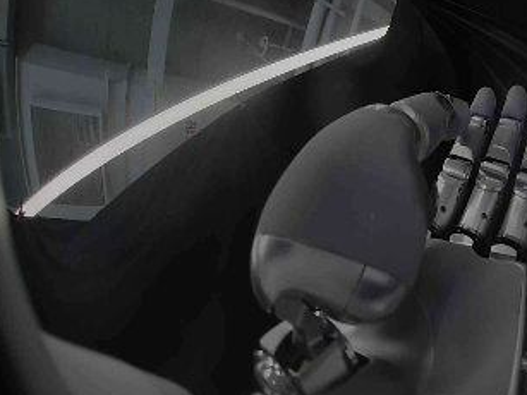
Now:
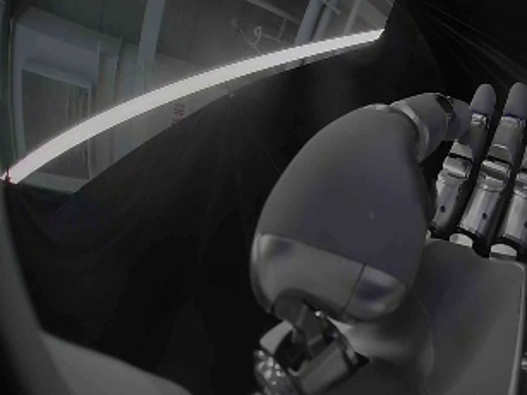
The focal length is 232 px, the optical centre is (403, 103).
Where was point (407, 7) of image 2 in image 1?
[412, 0]
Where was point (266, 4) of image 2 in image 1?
[271, 13]
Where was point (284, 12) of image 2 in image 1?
[288, 20]
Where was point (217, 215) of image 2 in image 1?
[236, 225]
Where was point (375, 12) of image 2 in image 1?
[379, 10]
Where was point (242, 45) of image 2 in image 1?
[250, 57]
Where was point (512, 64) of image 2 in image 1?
[522, 45]
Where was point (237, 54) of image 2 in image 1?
[245, 66]
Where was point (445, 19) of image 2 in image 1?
[451, 8]
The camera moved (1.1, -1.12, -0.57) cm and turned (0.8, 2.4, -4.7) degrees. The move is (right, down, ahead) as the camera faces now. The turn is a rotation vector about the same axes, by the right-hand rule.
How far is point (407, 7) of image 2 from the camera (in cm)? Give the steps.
Same point in image 1: (412, 0)
Lens distortion: too large to triangulate
Estimated depth ≈ 138.0 cm
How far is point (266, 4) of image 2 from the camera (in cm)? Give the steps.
Same point in image 1: (271, 13)
Lens distortion: too large to triangulate
Estimated depth ≈ 205.8 cm
